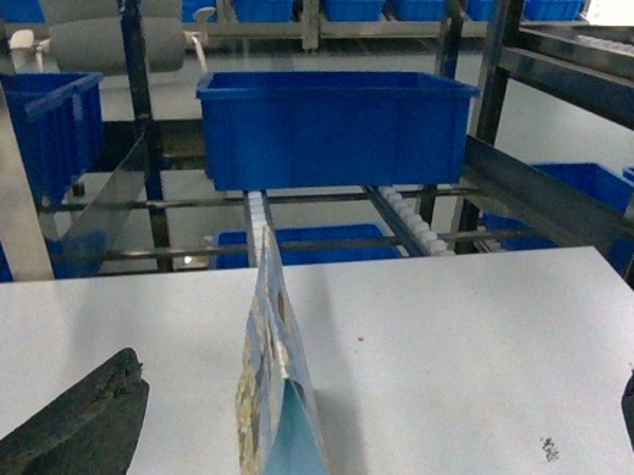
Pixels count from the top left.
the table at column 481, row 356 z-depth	481 mm
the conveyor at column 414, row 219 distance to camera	863 mm
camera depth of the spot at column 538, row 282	571 mm
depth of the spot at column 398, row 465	391 mm
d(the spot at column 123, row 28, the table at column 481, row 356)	944 mm
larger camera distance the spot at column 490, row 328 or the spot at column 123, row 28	the spot at column 123, row 28
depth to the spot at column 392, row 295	544 mm
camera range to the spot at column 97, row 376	90 mm
